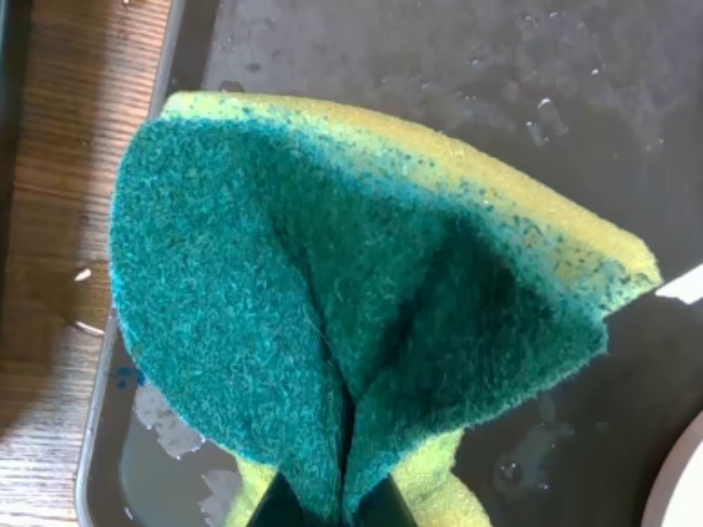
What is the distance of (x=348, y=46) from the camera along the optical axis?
212 millimetres

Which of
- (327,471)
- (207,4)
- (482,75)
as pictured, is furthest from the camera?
(482,75)

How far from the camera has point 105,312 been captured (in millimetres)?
211

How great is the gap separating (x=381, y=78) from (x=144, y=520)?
0.192 meters

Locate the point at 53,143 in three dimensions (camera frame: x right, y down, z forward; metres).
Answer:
(-0.102, -0.041, 0.200)

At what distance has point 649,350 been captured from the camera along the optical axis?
25.5 cm

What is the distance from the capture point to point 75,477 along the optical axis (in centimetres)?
21.7

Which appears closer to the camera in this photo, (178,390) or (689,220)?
(178,390)

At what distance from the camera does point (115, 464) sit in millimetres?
218

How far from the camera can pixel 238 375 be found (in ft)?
0.299

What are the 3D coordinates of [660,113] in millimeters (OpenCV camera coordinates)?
(123, -60, 239)

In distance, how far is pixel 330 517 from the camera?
7.9 cm

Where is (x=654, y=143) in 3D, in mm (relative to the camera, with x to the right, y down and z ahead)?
(122, -48, 240)

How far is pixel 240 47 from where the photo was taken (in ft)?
0.674

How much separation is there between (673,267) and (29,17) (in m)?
0.262

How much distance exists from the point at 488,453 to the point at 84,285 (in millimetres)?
175

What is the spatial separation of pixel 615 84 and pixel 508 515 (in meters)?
0.185

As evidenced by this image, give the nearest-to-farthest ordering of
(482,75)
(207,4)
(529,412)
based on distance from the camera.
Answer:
(207,4) → (482,75) → (529,412)

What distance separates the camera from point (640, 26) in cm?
23.2

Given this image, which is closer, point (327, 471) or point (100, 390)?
point (327, 471)

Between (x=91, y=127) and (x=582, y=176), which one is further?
(x=582, y=176)

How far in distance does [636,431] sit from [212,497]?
0.186 meters

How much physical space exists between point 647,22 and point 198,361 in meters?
0.225
